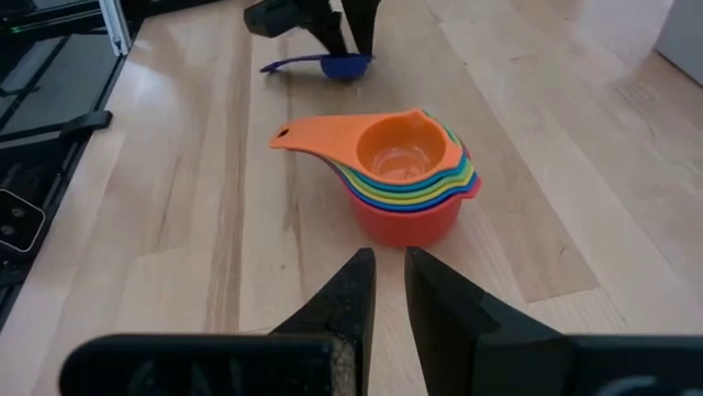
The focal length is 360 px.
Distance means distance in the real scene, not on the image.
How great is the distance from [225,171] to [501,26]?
0.343 meters

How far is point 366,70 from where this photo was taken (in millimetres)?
388

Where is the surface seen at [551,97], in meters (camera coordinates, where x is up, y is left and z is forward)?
(0.096, -0.182, 0.326)

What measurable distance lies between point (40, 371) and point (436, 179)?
0.295 meters

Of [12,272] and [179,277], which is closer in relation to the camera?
[179,277]

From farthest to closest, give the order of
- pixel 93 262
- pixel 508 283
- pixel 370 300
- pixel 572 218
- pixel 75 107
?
pixel 75 107 > pixel 93 262 > pixel 572 218 > pixel 508 283 > pixel 370 300

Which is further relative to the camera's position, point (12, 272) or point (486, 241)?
point (12, 272)

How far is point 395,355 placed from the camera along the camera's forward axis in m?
0.215

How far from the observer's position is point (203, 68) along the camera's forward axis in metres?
0.445

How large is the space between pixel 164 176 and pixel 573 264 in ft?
1.145

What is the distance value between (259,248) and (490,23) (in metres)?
0.363

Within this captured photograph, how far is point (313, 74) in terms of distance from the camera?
0.402 m

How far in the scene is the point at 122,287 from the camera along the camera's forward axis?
0.895ft

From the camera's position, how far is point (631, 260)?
228 millimetres

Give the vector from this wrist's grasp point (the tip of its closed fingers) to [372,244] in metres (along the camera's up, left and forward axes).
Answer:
(-0.013, -0.003, 0.154)

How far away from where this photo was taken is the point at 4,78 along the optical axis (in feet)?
1.667

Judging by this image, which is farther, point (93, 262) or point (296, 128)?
point (93, 262)

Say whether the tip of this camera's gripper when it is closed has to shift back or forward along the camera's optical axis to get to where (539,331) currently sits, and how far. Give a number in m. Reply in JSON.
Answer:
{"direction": "back", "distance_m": 0.050}

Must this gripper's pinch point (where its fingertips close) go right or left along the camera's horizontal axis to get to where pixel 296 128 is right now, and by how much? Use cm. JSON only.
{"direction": "left", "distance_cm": 5.3}

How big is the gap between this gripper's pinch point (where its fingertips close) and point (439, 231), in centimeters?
13.8

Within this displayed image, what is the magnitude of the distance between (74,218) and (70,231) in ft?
0.050

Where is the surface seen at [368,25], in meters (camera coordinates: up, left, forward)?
(0.180, -0.015, 0.364)

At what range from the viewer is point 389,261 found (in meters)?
0.253

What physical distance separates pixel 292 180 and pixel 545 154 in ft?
0.693

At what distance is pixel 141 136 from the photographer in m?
0.380

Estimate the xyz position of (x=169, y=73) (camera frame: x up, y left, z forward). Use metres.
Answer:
(0.164, 0.235, 0.451)

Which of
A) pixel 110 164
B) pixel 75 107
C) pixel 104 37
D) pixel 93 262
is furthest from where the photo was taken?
pixel 104 37
